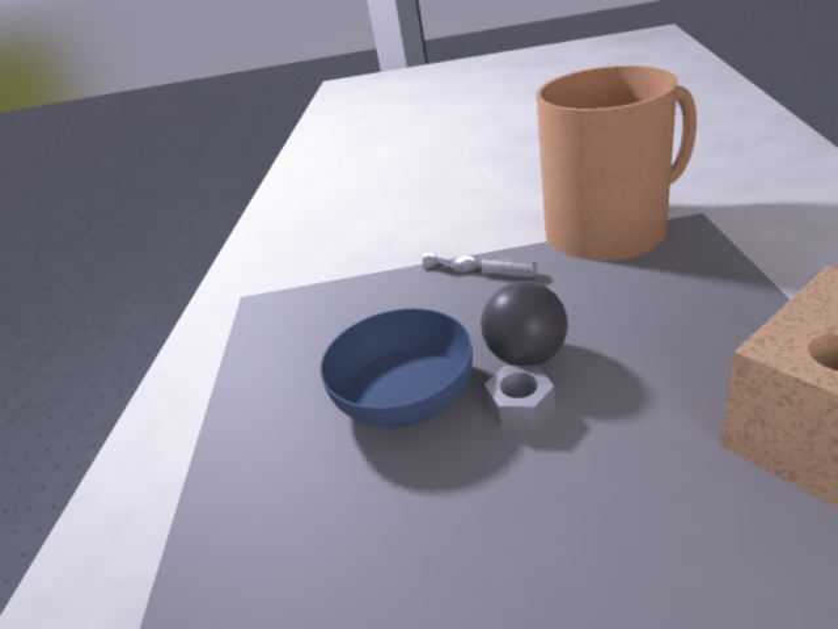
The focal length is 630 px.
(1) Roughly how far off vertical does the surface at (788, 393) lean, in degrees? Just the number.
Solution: 0
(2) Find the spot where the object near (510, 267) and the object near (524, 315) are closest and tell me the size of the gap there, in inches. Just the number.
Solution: 2.3
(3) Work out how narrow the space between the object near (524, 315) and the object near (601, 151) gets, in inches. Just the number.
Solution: 3.5
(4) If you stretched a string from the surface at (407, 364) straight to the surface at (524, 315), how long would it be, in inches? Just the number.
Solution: 3.2
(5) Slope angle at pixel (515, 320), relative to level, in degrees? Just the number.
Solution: 48
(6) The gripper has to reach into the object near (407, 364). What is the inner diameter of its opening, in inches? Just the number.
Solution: 3.3
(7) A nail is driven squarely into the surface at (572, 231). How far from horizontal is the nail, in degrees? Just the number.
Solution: 1
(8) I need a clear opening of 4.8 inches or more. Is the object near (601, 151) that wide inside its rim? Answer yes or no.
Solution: No
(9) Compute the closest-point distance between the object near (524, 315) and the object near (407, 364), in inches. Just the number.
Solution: 0.3
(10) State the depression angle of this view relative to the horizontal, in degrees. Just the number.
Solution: 35
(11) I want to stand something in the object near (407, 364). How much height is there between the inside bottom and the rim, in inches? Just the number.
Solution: 0.9
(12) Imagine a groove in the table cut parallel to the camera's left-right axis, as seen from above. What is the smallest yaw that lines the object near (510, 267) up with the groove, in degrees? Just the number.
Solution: 24
